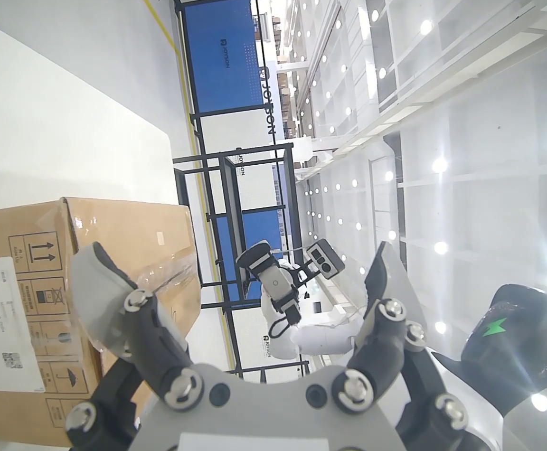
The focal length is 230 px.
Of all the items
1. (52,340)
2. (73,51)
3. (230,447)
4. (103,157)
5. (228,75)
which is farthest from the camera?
(228,75)

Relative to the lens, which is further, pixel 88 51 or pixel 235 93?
pixel 235 93

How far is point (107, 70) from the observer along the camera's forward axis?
4.685ft

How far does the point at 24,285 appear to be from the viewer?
0.181m

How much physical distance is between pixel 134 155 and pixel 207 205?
2.858 metres

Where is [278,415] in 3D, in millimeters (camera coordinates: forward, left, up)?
(51, -1, -45)

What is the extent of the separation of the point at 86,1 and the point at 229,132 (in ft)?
6.819

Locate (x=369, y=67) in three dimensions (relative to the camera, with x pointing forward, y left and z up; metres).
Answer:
(4.406, -1.863, 3.068)

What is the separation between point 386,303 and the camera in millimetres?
83

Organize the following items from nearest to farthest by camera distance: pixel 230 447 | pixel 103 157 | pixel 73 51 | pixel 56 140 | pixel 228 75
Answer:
pixel 230 447
pixel 56 140
pixel 103 157
pixel 73 51
pixel 228 75

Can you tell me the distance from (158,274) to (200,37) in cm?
382.3

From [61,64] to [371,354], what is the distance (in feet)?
5.610

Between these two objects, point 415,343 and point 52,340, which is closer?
point 415,343

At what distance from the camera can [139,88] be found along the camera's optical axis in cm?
184.8

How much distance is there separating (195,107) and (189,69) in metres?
0.492

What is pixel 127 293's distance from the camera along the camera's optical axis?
79 millimetres

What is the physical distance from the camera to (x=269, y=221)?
331.3 centimetres

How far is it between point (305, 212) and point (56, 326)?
6267 mm

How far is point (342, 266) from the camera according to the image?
394 millimetres

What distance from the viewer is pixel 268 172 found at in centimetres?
324.2

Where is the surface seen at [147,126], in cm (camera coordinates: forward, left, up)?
(65.3, 36.5, 28.9)

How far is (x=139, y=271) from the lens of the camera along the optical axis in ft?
0.886

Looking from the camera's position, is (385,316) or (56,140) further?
(56,140)
